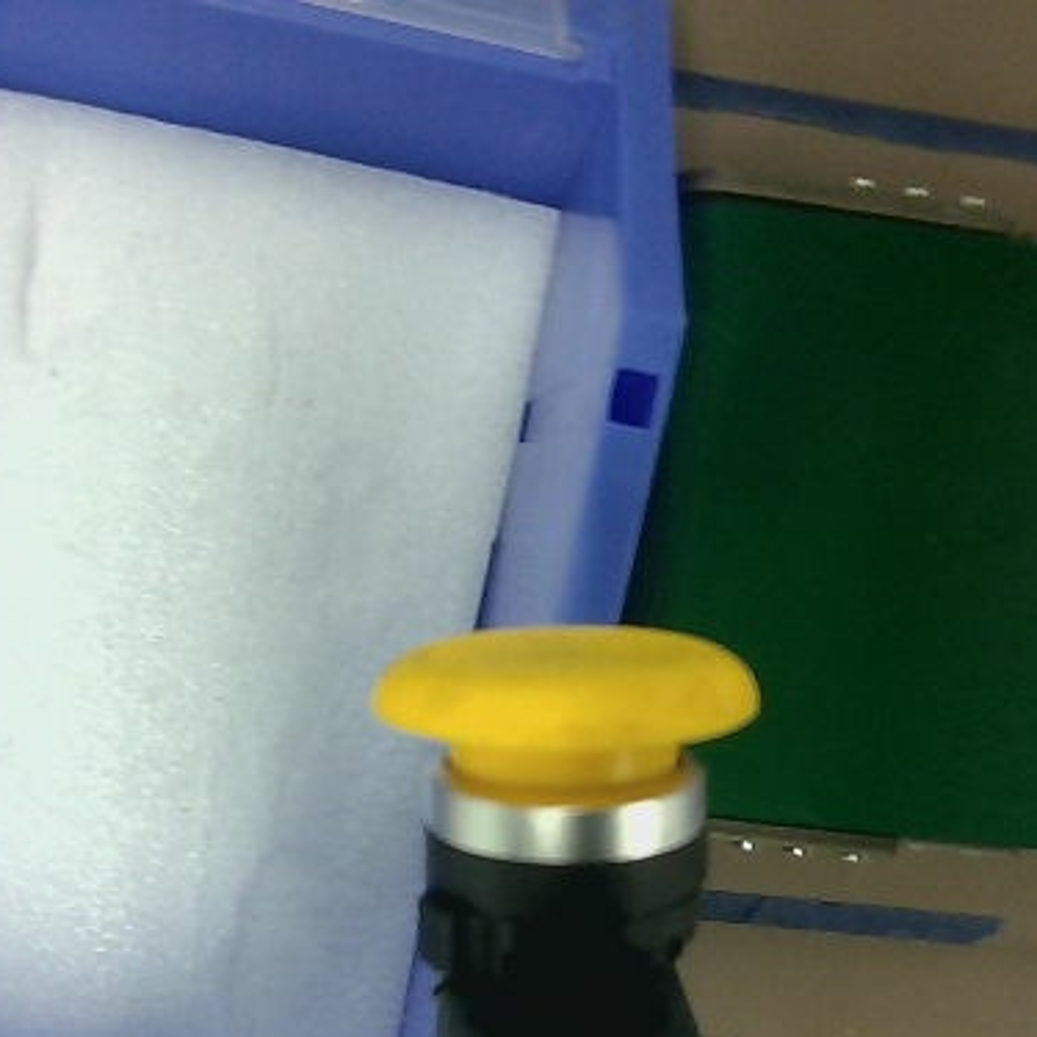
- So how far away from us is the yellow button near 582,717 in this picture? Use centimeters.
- approx. 12.4 cm
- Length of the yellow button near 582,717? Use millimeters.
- approx. 39 mm
